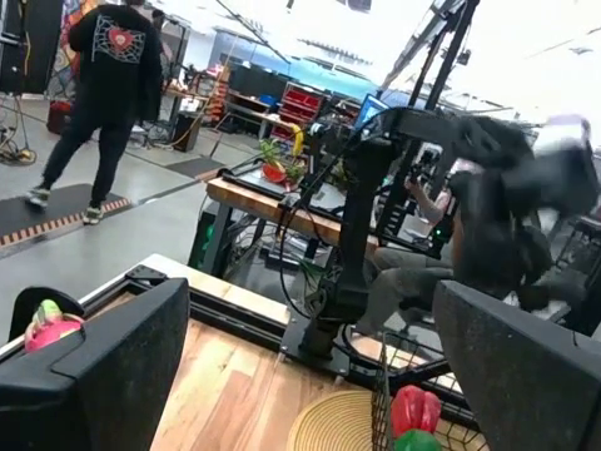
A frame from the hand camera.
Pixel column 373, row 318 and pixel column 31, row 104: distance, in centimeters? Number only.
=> 597.9
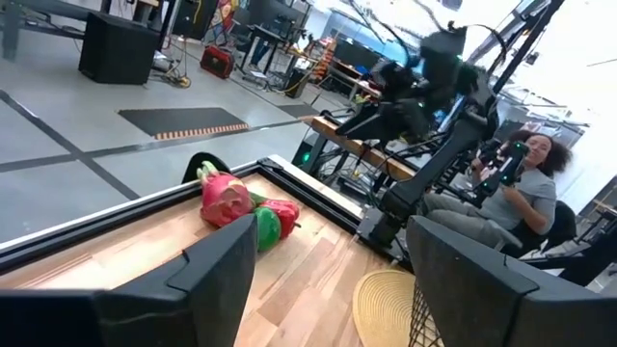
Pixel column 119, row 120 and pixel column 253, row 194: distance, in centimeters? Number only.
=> 239.8
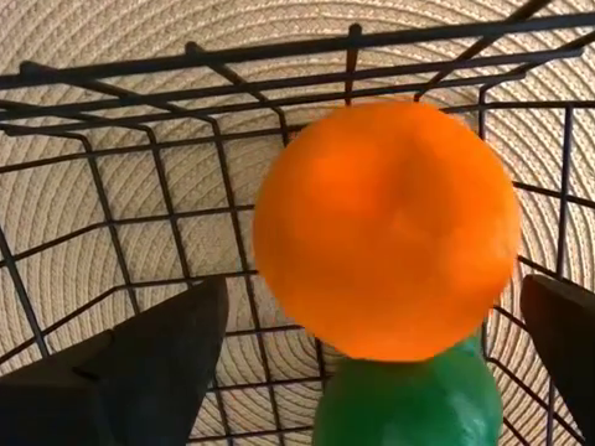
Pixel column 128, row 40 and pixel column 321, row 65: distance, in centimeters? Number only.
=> 7.3
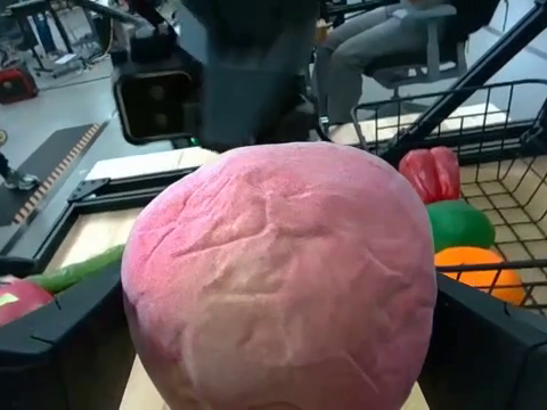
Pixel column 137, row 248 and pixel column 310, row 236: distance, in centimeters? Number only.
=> 3.7
